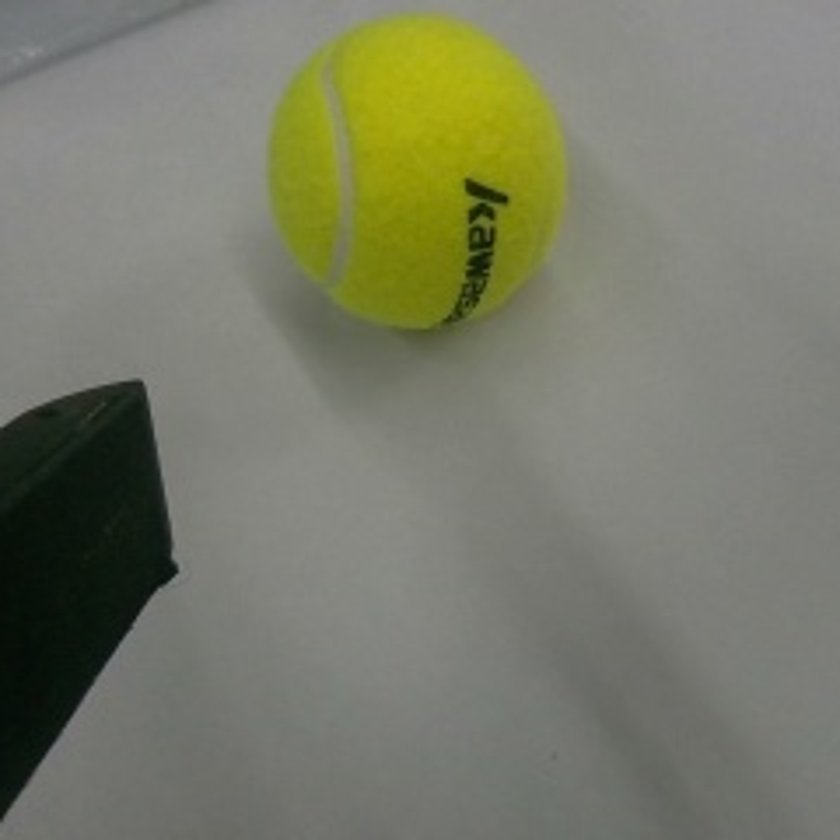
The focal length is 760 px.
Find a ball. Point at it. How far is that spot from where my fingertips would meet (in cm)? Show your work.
Where the fingertips would meet: pixel (545, 463), depth ≈ 11.2 cm
Ball: pixel (421, 166), depth ≈ 14.5 cm
Forward = object depth - fingertip depth = 14.5 - 11.2 = 3.3 cm
Right of the fingertips ≈ -2.1 cm
Down from the fingertips ≈ -5.5 cm
Total distance = sqrt(forward^2 + right^2 + down^2) = sqrt(3.3^2 + (-2.1)^2 + (-5.5)^2) = 6.7 cm
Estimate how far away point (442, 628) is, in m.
0.17
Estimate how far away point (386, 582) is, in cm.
17.0
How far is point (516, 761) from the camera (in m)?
0.15
